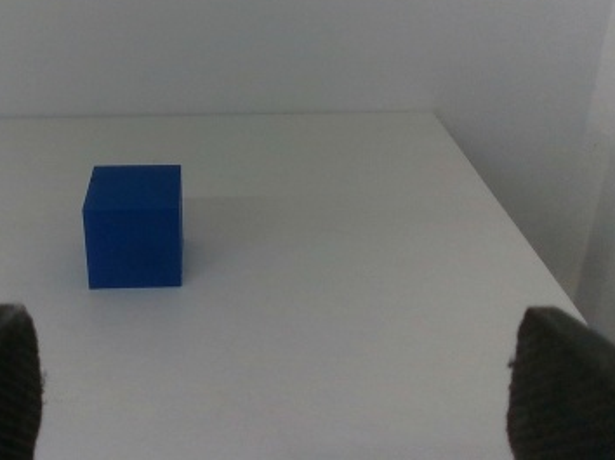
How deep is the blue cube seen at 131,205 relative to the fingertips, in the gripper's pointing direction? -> approximately 27.1 cm
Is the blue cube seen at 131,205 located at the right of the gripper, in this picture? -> no
